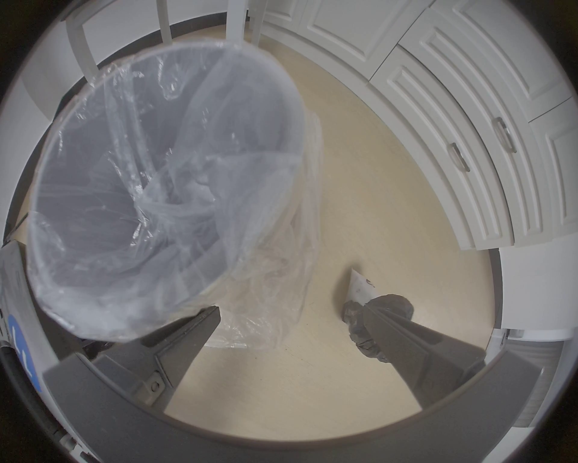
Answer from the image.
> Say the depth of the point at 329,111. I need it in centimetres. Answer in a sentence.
It's roughly 40.7 cm from the lens.
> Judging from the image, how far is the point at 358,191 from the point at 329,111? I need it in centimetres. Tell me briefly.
approx 28.1 cm
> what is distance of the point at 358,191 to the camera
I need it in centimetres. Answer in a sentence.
Its depth is about 37.2 cm.
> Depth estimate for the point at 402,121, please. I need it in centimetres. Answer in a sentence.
I'd say 40.8 cm.
